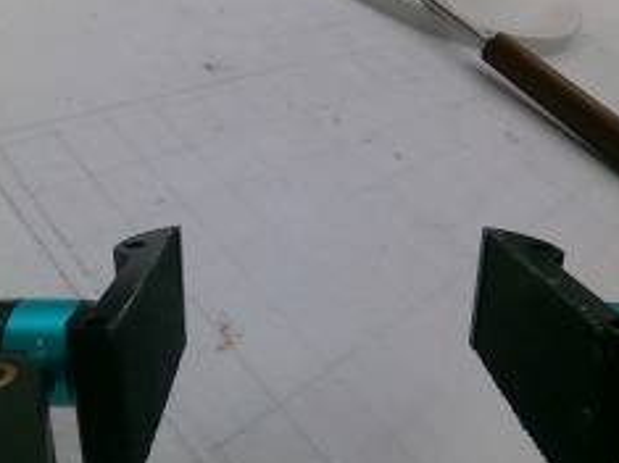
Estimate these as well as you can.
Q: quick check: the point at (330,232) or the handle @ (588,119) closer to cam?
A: the point at (330,232)
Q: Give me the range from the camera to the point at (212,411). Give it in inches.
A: roughly 5.5 in
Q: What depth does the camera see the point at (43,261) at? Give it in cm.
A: roughly 15.5 cm
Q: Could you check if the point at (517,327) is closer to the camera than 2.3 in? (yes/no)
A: no
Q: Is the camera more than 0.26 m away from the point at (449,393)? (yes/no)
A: no
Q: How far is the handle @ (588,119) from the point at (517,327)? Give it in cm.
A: roughly 23.9 cm
